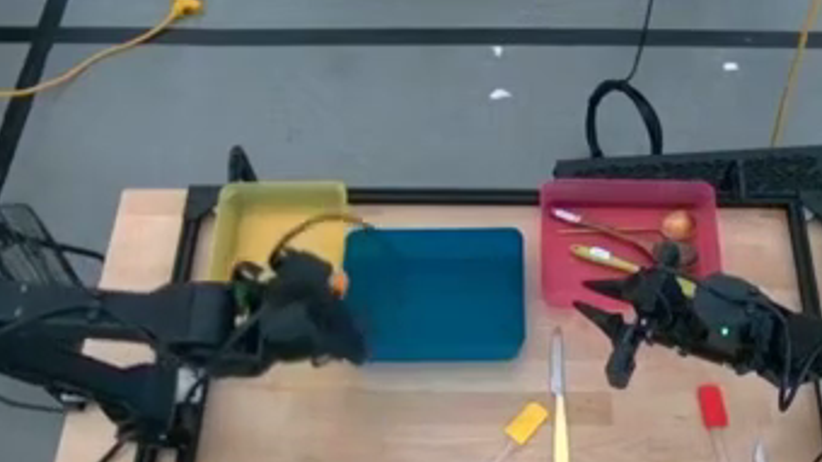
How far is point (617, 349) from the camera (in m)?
0.862
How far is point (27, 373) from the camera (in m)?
0.789
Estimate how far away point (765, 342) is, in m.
0.825
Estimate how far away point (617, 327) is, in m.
0.893
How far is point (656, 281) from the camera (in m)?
0.838
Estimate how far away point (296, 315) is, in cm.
73.8
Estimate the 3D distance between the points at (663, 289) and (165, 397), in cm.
59.6
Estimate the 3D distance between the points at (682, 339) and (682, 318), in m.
0.025
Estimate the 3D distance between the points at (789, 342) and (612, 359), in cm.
18.9
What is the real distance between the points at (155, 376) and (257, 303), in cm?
24.6
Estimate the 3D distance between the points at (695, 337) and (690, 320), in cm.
2.0
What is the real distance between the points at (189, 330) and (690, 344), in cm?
52.7
